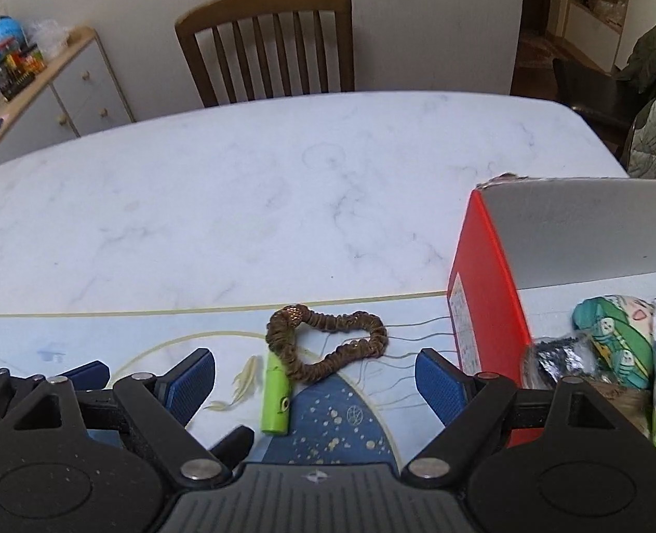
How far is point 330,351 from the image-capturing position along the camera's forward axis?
0.263m

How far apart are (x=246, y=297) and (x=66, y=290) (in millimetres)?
195

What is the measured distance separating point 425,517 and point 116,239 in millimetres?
387

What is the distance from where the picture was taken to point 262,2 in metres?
0.795

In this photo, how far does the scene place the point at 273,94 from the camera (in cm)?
103.7

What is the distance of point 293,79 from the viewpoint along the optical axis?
1007 mm

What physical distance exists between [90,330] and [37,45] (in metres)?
0.966

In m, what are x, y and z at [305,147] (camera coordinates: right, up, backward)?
(-0.024, 0.127, -0.400)

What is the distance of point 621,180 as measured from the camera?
7.42 inches

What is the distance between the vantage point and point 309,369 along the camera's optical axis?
0.247 m

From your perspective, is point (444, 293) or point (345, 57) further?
point (345, 57)

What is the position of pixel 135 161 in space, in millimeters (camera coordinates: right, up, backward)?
(-237, 130, -426)

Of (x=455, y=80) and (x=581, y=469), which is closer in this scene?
(x=581, y=469)

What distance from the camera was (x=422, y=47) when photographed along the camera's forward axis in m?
1.017

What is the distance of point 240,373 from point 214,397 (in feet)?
0.084

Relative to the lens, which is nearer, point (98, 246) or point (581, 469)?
point (581, 469)

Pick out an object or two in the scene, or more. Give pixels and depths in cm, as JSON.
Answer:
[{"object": "green tube", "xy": [276, 401], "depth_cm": 23.1}, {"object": "counter", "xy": [216, 207], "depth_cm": 36.1}, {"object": "red box", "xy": [481, 300], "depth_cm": 19.7}, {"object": "brown scrunchie", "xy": [328, 342], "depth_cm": 26.8}]

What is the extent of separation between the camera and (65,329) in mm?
294
